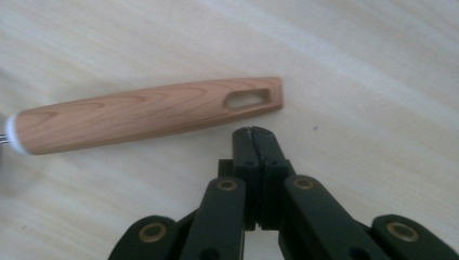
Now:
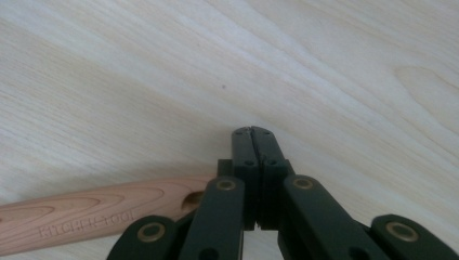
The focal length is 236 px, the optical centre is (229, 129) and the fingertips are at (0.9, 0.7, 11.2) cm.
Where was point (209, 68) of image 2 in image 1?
out of view
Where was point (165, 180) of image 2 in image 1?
[207, 82]
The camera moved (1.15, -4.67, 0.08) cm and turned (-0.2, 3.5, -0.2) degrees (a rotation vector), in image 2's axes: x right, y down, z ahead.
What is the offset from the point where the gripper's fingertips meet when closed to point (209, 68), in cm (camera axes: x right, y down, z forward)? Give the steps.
Same point in image 1: out of view, so can't triangulate
Depth by eye ≈ 12.0 cm
Right of the camera = (x - centre x) · depth / focal length = (209 - 229) · 12.0 / 236 = -1.0 cm
Down from the camera = (y - centre y) · depth / focal length = (68 - 129) · 12.0 / 236 = -3.1 cm
From the fingertips = (right, down, depth) - fingertips = (-1.0, -3.1, 12.0) - (0.9, 0.7, 11.2) = (-1.9, -3.8, 0.8) cm
Between the fingers? no
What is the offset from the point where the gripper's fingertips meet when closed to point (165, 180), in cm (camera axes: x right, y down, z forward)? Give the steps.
Same point in image 1: (207, 82)
Lens distortion: small
With the camera's turn undone = (207, 82) rotated by (0.2, -3.5, 0.2) degrees = (193, 81)
Parallax in y = 81 - 180 = -99 px
Pixels from centre = 81 - 129 = -48 px
Depth = (focal length · move down - pixels from centre · move ahead) / parallax = (236 · (-4.67) - (-48) · 0.08) / (-99) = (-1102.12 - (-3.84)) / (-99) = -1098.28 / (-99) = 11.1 cm
Right of the camera = (x - centre x) · depth / focal length = (165 - 229) · 11.1 / 236 = -3.0 cm
Down from the camera = (y - centre y) · depth / focal length = (180 - 129) · 11.1 / 236 = 2.4 cm
From the fingertips = (right, down, depth) - fingertips = (-3.0, 2.4, 11.1) - (0.9, 0.7, 11.2) = (-3.9, 1.7, -0.1) cm
Between the fingers? maybe
